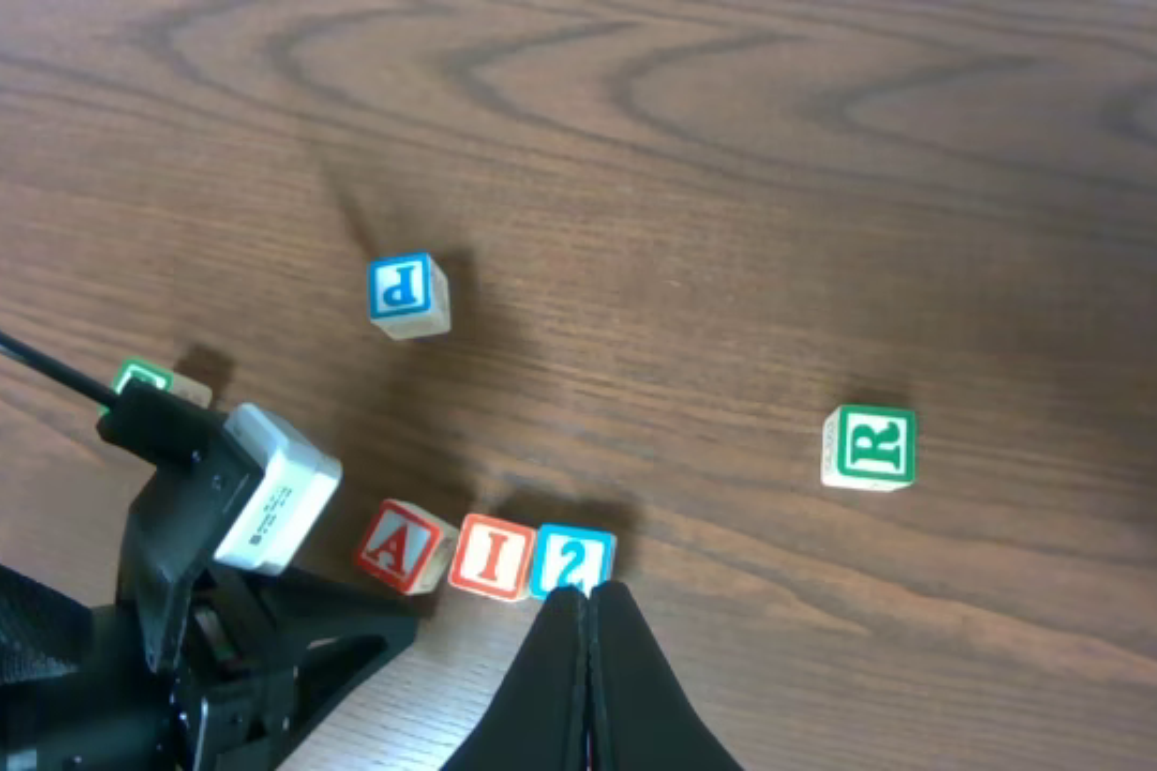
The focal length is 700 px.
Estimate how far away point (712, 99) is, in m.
0.359
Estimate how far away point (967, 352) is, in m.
0.310
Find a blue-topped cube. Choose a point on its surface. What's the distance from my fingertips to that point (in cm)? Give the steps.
Where the fingertips would meet: pixel (577, 637), depth ≈ 9.5 cm
Blue-topped cube: pixel (573, 560), depth ≈ 27.9 cm
Ahead = object depth - fingertip depth = 27.9 - 9.5 = 18.4 cm
Right of the fingertips ≈ -0.2 cm
Down from the fingertips ≈ 3.6 cm
Distance = sqrt(ahead^2 + right^2 + down^2) = sqrt(18.4^2 + (-0.2)^2 + 3.6^2) = 18.7 cm
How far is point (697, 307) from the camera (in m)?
0.331
